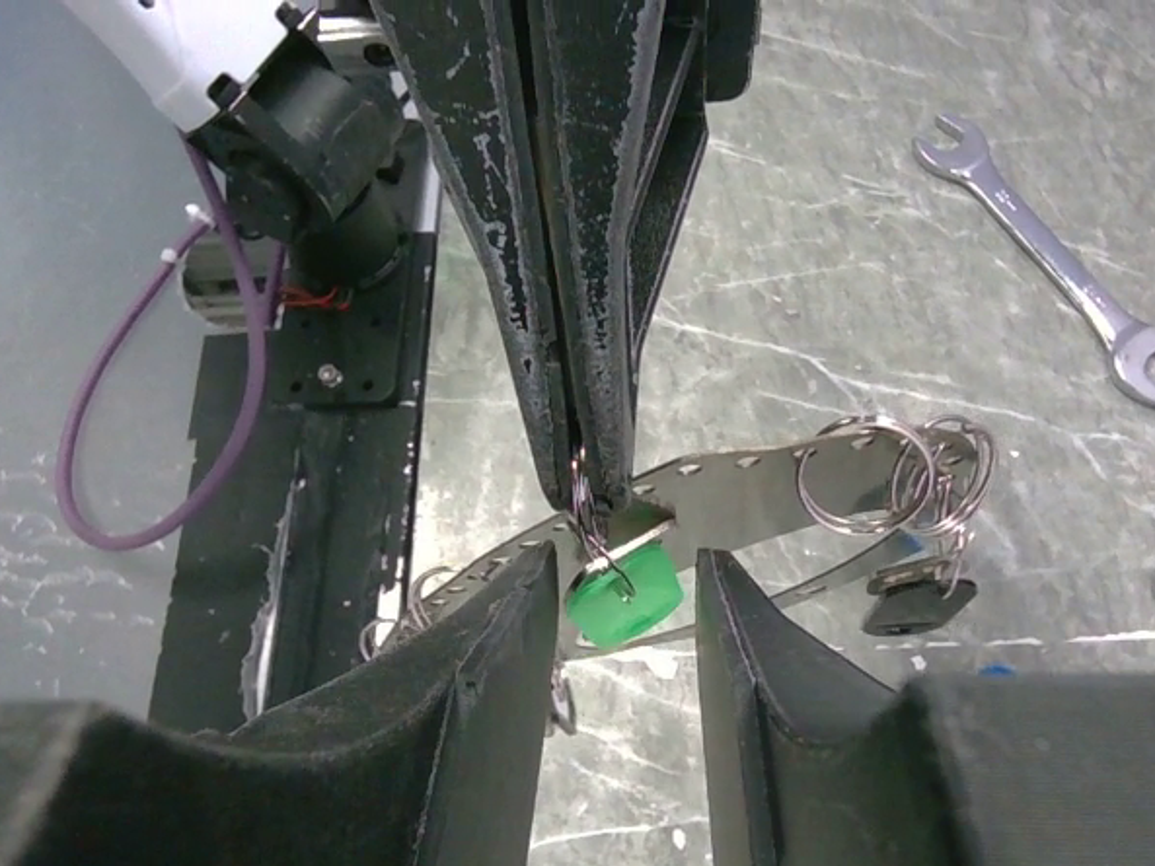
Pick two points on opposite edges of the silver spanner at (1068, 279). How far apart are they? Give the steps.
Real size ≈ 18.1 cm
Opposite edges: (938, 146), (1148, 360)
Size in pixels = √((1148 − 938)² + (360 − 146)²) = 300 px
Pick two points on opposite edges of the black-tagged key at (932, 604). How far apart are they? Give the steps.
Real size ≈ 5.1 cm
Opposite edges: (867, 615), (973, 598)
Size in pixels = √((973 − 867)² + (615 − 598)²) = 107 px
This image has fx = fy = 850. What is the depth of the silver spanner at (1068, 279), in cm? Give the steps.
Depth = focal length × real size ÷ size in pixels = 850 × 18.1 ÷ 300 = 51.3 cm
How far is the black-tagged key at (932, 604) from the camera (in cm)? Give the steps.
Depth = focal length × real size ÷ size in pixels = 850 × 5.1 ÷ 107 = 40.5 cm
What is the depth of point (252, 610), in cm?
42.5
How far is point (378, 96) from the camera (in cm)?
39.7
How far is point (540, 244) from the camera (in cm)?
11.3
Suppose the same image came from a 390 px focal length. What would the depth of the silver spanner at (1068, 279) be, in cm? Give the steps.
Depth = focal length × real size ÷ size in pixels = 390 × 18.1 ÷ 300 = 23.5 cm
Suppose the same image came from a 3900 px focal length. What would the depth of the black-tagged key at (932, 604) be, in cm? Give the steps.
Depth = focal length × real size ÷ size in pixels = 3900 × 5.1 ÷ 107 = 185.9 cm
